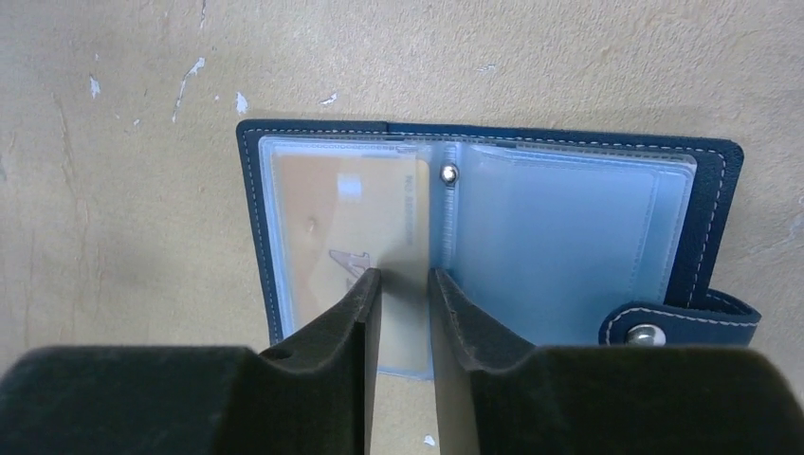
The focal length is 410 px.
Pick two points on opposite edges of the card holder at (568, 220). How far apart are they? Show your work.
True span ≈ 16.1 cm
Edge pixels: (255, 246), (715, 257)
Span in pixels = √((715 − 255)² + (257 − 246)²) = 460 px
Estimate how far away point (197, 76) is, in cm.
15.6
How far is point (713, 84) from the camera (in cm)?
11.3
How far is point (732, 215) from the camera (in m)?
0.123
